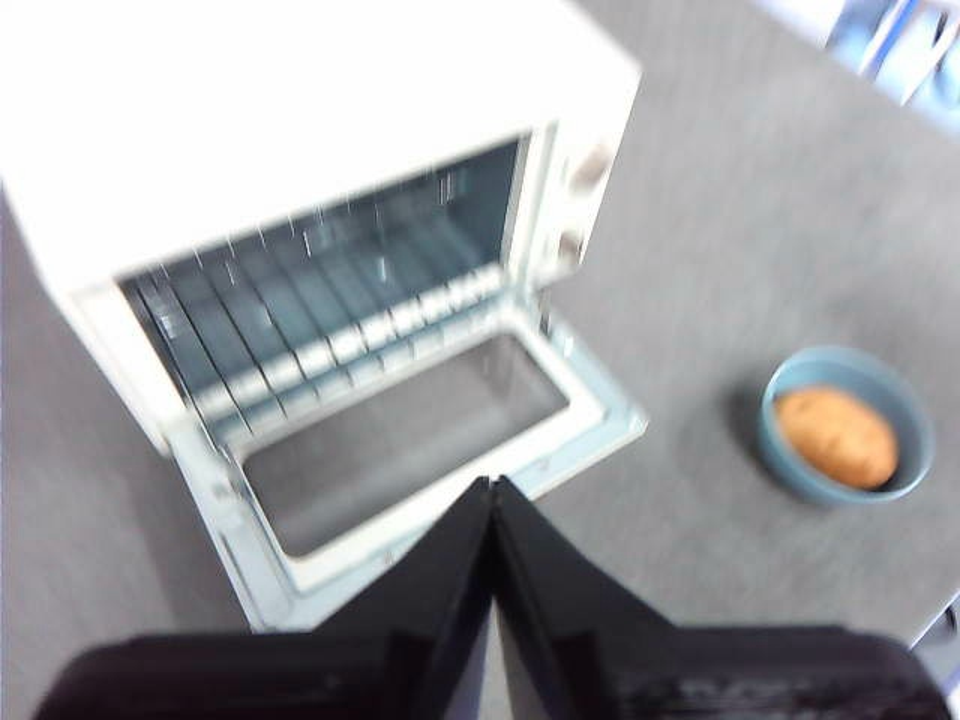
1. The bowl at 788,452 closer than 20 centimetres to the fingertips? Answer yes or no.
No
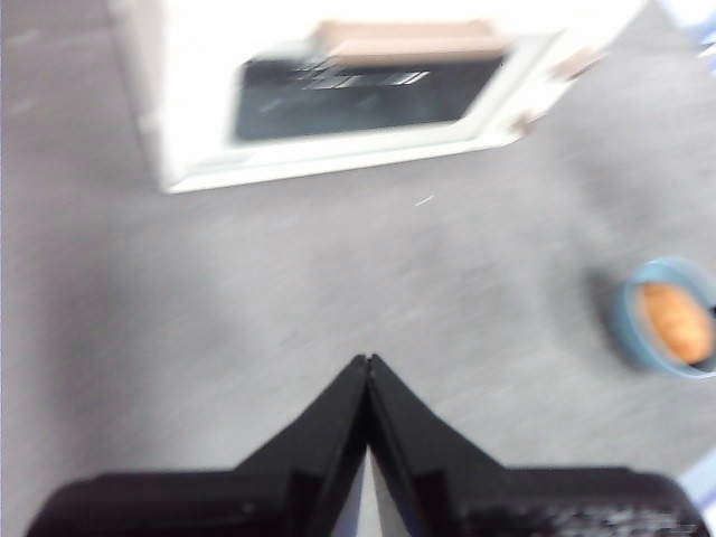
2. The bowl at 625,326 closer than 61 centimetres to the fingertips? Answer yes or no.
Yes
